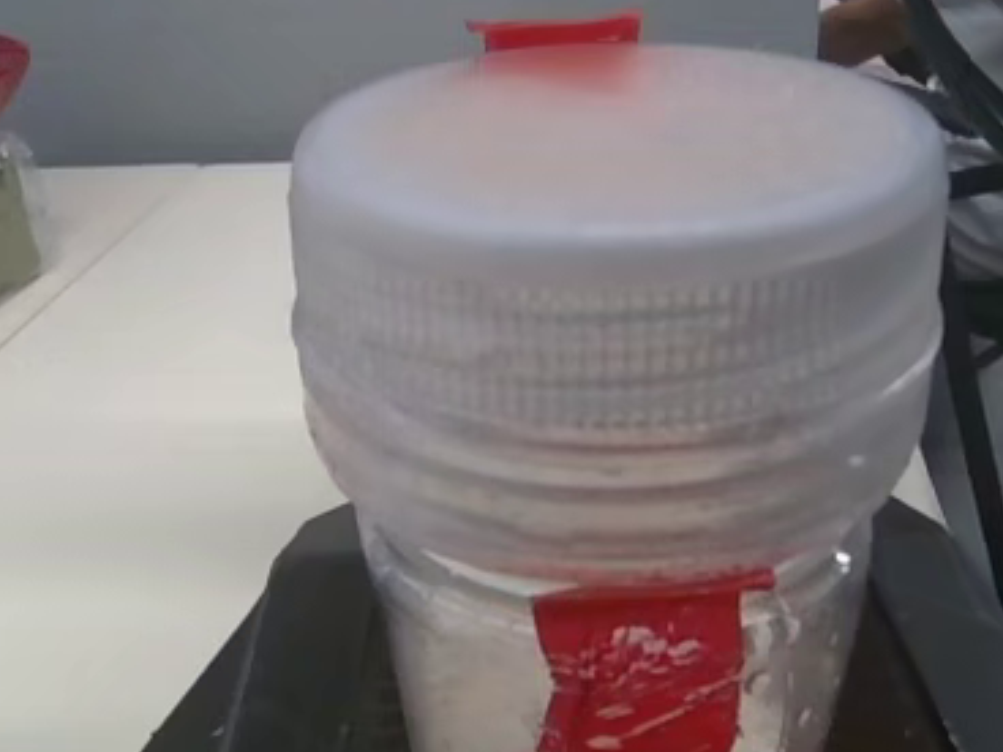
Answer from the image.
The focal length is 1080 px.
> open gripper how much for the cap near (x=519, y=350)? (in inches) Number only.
1.4
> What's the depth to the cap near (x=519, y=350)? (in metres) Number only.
0.053
